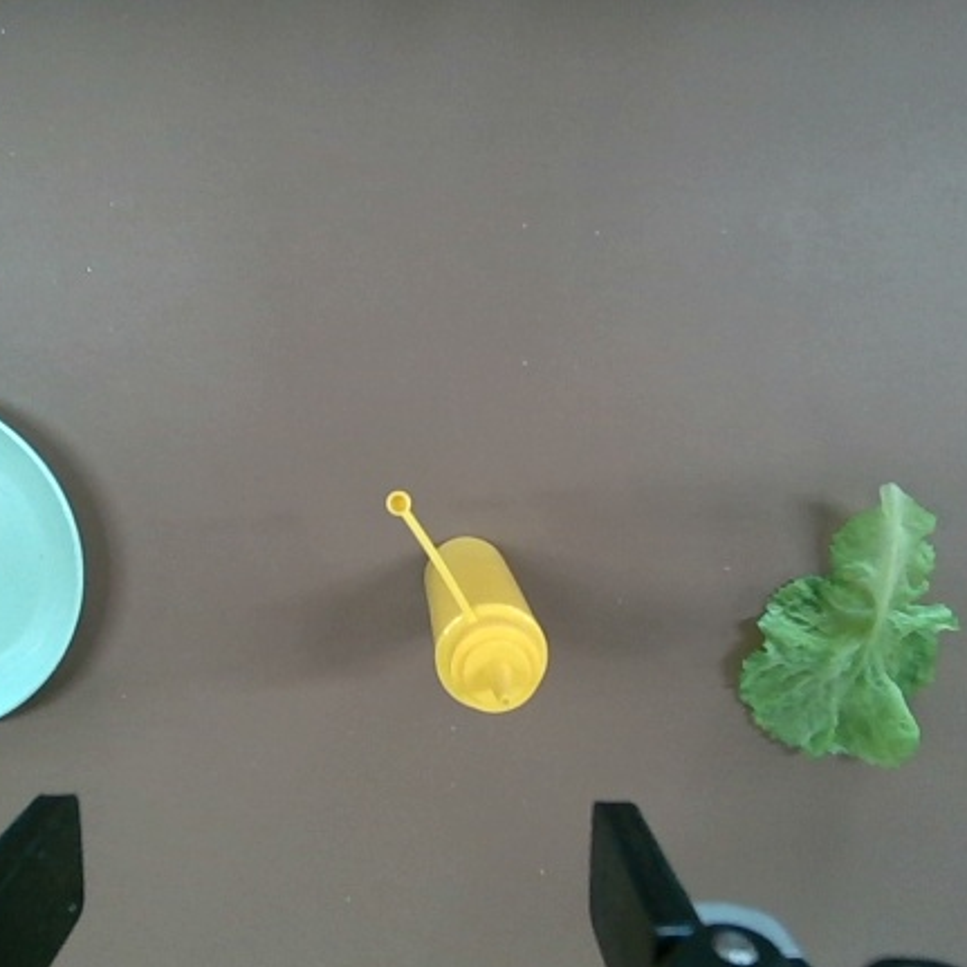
**Question:** Panning a tight window horizontally from the yellow squeeze bottle at [481, 631] toward the lettuce leaf: is that a pan to the right or left?
**Answer:** right

**Question:** To move the view from the lettuce leaf over to the yellow squeeze bottle at [481, 631], should the frame pan left or right?
**Answer:** left

